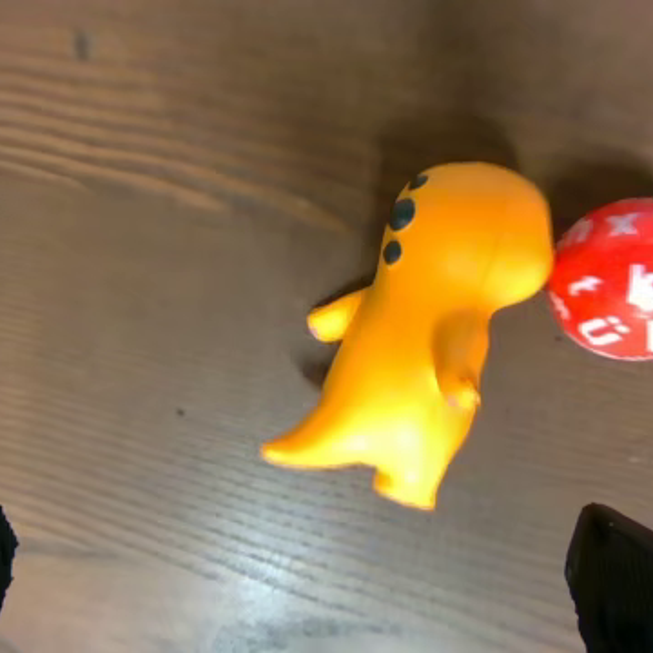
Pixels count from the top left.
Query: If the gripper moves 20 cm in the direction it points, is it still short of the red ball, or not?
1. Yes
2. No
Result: 2
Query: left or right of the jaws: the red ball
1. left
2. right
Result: 2
